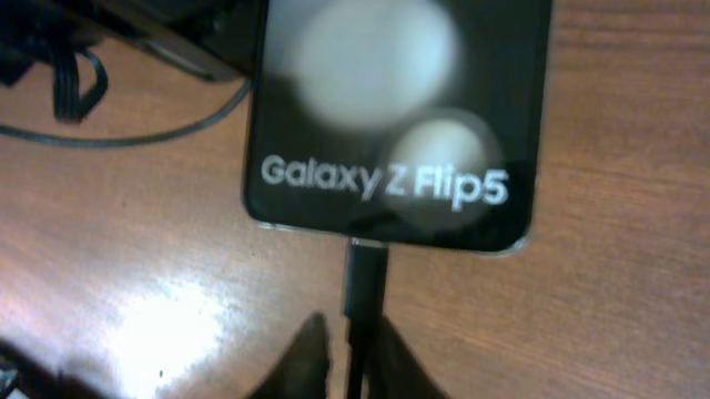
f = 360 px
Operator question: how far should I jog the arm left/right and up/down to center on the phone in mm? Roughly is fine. 9 millimeters right and 55 millimeters up
